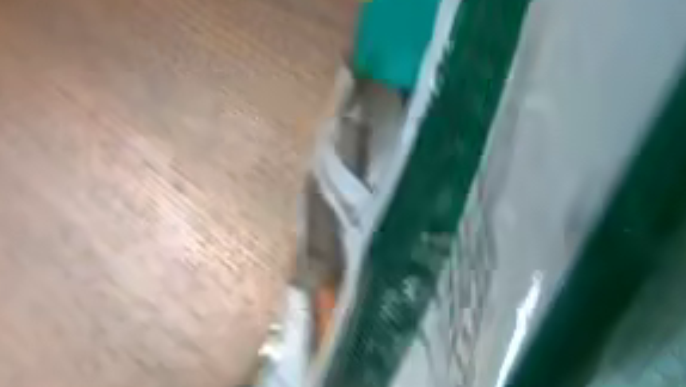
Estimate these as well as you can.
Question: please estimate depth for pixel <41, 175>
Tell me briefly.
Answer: Pixel <41, 175> sits 11.2 inches from the camera.

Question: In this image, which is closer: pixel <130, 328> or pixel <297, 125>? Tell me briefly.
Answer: Out of pixel <130, 328> and pixel <297, 125>, closest to the camera is pixel <297, 125>.

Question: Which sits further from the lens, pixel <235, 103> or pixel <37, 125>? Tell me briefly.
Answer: Between pixel <37, 125> and pixel <235, 103>, the more distant from the lens is pixel <37, 125>.

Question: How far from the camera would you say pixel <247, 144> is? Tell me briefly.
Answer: Pixel <247, 144> sits 8.6 inches from the camera.

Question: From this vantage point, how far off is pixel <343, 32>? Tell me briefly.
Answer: The range from the camera to pixel <343, 32> is 7.7 inches.

